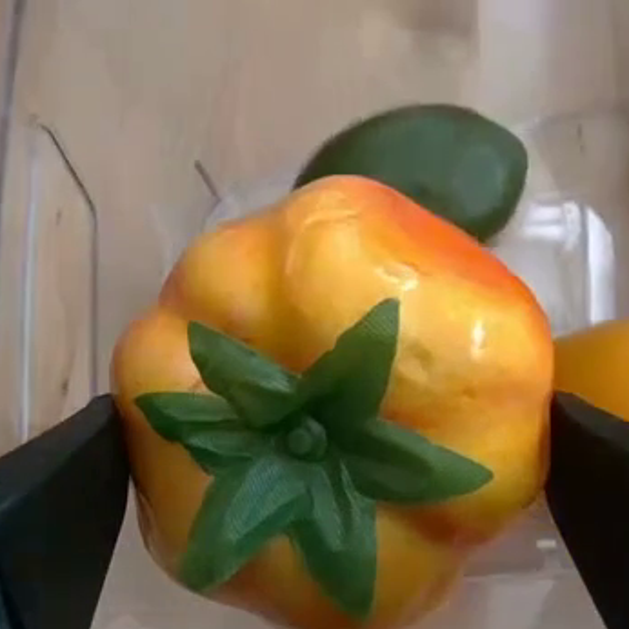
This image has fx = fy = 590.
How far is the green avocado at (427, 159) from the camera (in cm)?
16.8
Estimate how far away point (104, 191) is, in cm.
23.4
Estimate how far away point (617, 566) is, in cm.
8.4
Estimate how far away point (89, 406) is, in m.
0.099
